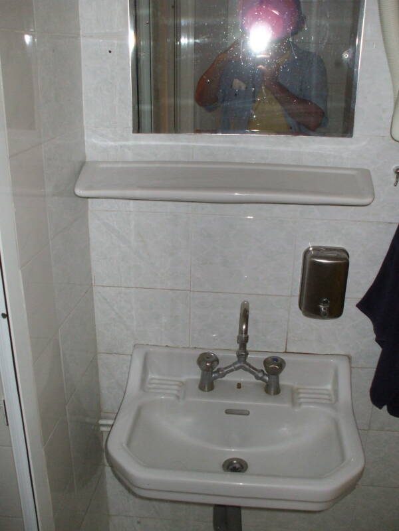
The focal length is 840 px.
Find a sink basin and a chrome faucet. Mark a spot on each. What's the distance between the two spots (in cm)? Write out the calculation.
Sink basin: at (237, 427), depth ~ 192.6 cm
Chrome faucet: at (241, 362), depth ~ 189.1 cm
Gap in the image plane ~ 15.4 cm
Depth gap = 192.6 - 189.1 = 3.5 cm
Distance = sqrt(gap in the image plane**2 + depth gap**2) = sqrt(15.4**2 + 3.5**2) = 15.8 cm
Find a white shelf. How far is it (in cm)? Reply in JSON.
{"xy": [224, 183], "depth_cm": 176.6}
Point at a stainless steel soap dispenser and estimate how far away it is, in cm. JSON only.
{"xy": [324, 282], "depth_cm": 187.0}
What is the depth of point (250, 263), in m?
1.916
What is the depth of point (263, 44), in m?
1.759
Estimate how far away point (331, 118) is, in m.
1.799
